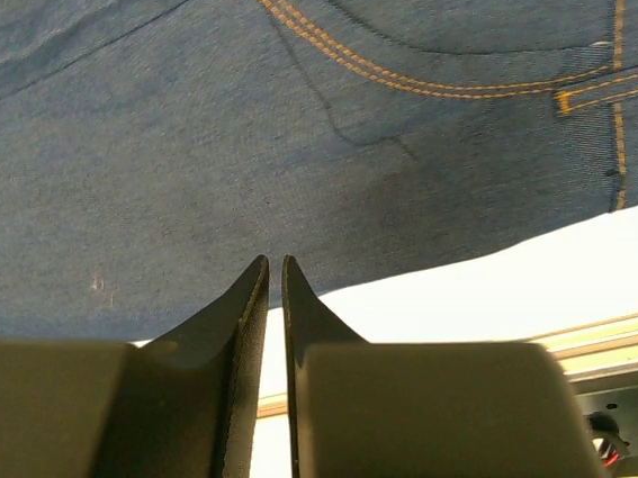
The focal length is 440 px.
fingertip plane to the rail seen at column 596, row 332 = 26 mm
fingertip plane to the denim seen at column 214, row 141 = 86 mm
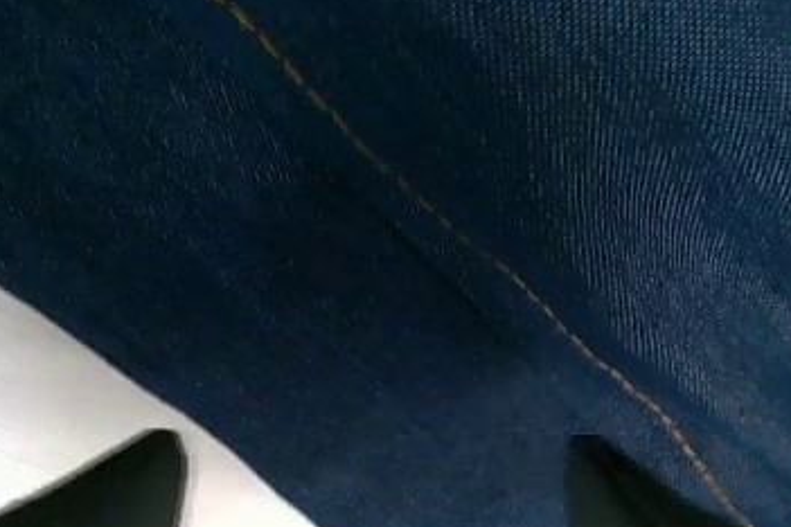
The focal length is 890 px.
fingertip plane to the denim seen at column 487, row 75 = 33 mm
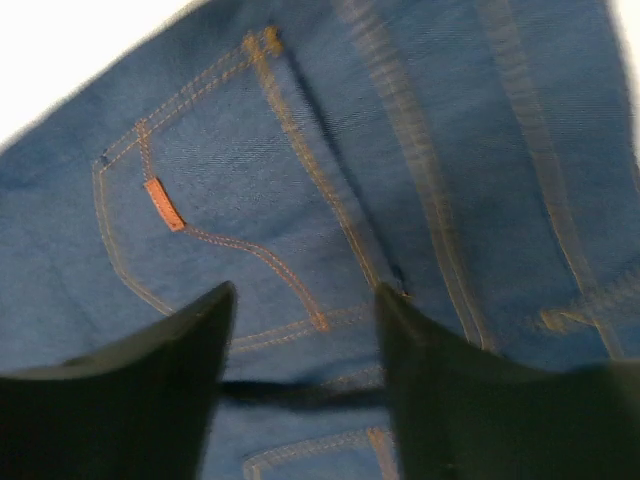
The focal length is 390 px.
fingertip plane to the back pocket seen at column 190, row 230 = 64 mm
